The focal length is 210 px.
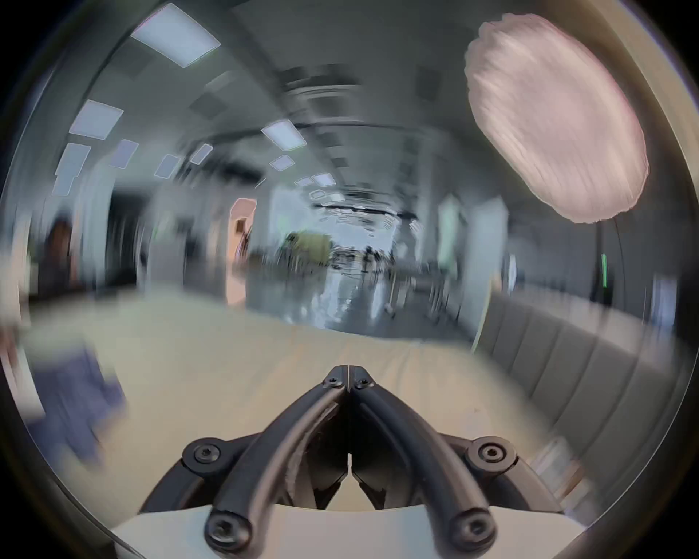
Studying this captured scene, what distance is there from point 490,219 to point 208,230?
6.969 meters

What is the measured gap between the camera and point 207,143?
419.5cm

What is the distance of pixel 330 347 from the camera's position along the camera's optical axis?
77.5 cm

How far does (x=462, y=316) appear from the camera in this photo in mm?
3048

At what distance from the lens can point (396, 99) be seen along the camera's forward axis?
3055mm

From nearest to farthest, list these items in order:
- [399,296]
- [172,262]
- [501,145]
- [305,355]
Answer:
[305,355]
[501,145]
[172,262]
[399,296]

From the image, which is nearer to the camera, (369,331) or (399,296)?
(369,331)

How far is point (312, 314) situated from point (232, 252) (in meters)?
4.415

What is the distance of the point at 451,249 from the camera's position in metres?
3.555

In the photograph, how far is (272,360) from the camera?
1.952 ft

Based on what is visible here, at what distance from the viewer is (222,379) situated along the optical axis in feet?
1.419

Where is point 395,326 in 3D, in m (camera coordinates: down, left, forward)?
(0.626, -0.605, 2.673)

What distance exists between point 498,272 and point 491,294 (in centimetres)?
173.1

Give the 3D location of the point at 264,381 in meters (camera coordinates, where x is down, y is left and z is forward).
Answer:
(0.273, 0.229, 0.482)

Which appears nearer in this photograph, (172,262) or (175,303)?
(175,303)

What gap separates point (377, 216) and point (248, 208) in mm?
3861

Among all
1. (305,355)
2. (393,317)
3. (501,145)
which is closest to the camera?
(305,355)

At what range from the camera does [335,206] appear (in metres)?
5.938

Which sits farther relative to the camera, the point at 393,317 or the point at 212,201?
the point at 212,201

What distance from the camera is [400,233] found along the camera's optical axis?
5735 mm

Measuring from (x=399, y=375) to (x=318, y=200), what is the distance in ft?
19.899

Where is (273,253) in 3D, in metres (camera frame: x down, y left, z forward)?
(-0.767, 2.267, 5.823)

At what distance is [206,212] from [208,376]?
6.629 m
